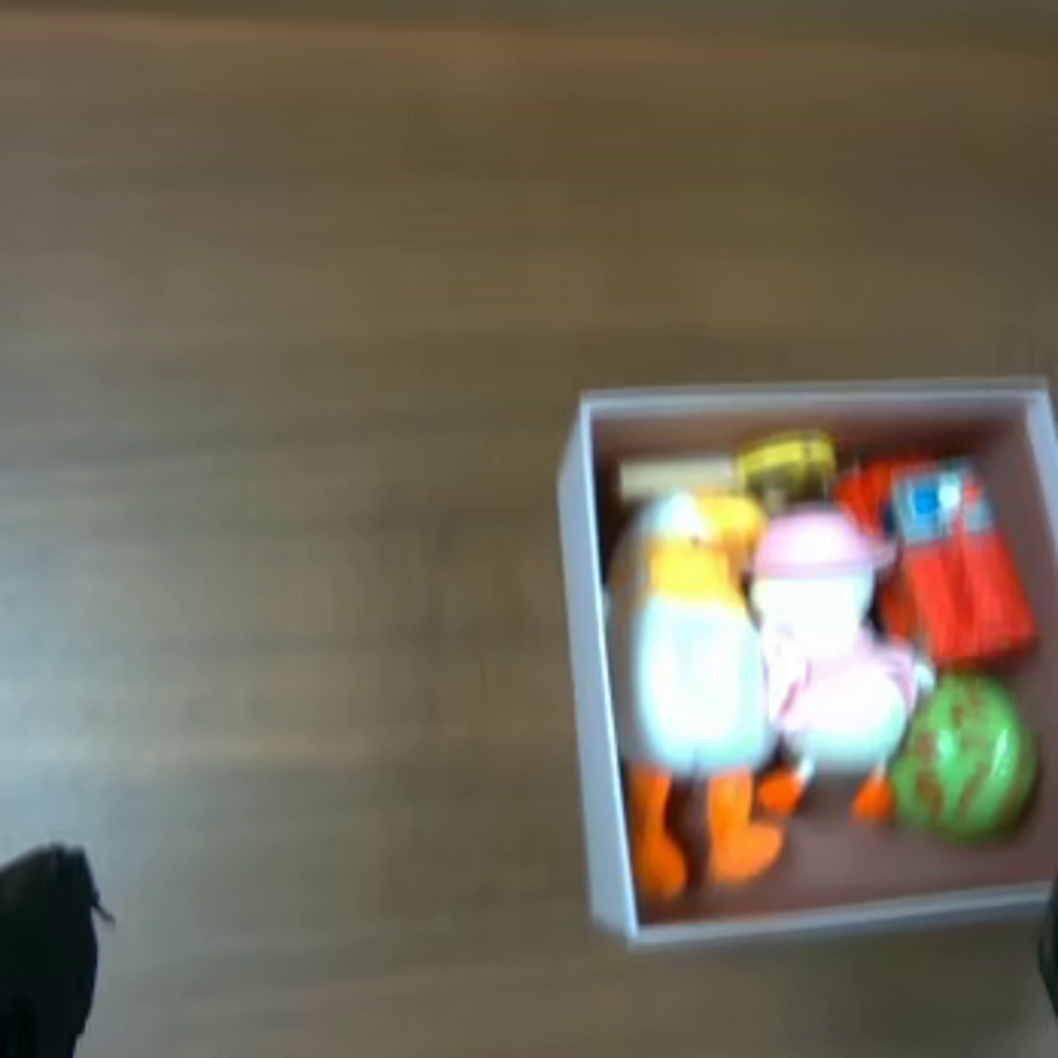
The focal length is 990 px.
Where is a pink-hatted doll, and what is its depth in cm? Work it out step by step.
Position in the image: (849, 682)
Edge pixels: (837, 508), (846, 772)
Span in the image = sqrt((846 - 837)**2 + (772 - 508)**2) = 264 px
True span ~ 10.3 cm
Distance from the camera = focal length * true span / span in the image = 990 * 10.3 / 264 = 38.6 cm
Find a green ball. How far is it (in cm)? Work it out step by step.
Position in the image: (971, 758)
Edge pixels: (944, 835), (992, 681)
Span in the image = sqrt((992 - 944)**2 + (835 - 681)**2) = 161 px
True span ~ 6.3 cm
Distance from the camera = focal length * true span / span in the image = 990 * 6.3 / 161 = 38.7 cm
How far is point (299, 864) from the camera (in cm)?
39.8
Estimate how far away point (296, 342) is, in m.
0.462
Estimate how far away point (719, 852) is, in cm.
39.3
